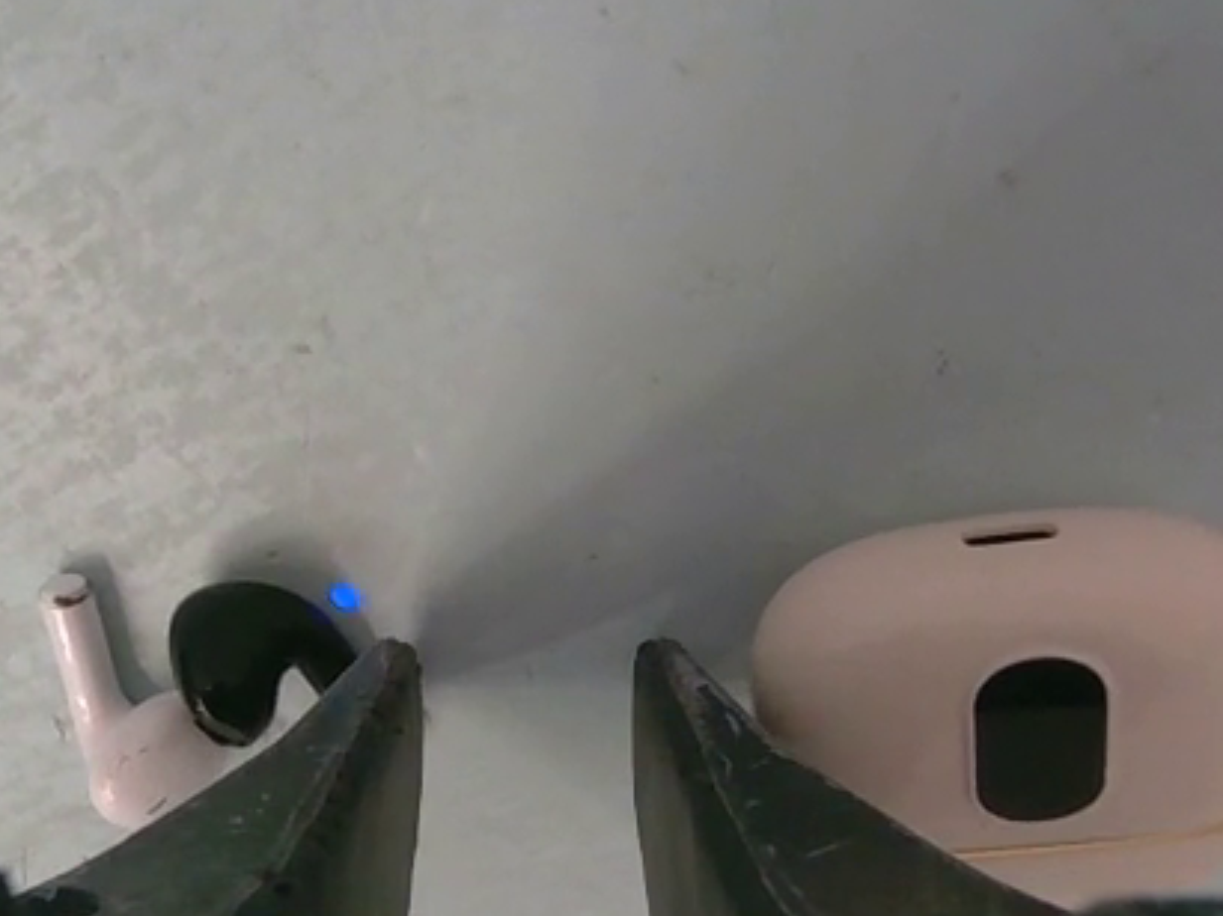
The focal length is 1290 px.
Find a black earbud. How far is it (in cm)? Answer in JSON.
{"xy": [251, 640], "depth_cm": 14.6}
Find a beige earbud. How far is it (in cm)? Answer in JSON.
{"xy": [105, 700], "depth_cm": 15.4}
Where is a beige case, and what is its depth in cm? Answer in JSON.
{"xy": [1025, 688], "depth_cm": 12.0}
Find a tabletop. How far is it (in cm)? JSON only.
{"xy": [742, 90], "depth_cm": 11.9}
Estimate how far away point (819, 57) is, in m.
0.117
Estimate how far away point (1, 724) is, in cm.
16.4
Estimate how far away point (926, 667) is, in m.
0.122
